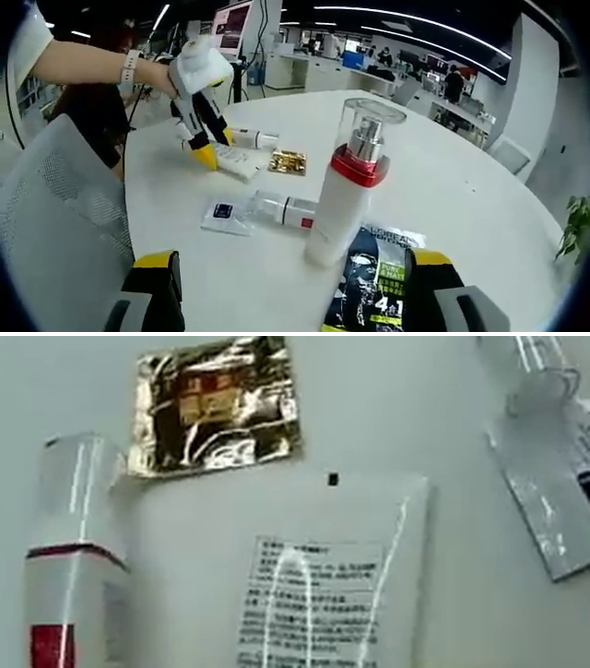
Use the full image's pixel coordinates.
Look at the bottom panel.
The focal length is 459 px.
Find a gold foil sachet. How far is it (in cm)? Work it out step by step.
Location: (217, 402)
Opposite edges: (136, 416), (297, 391)
Size in the image = √((297 − 136)² + (416 − 391)²) = 163 px
True size ≈ 6.4 cm
Depth = focal length × true size / size in the image = 459 × 6.4 / 163 = 18.0 cm
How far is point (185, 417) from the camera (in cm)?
16.8
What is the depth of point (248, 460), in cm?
15.8
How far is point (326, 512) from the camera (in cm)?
14.8
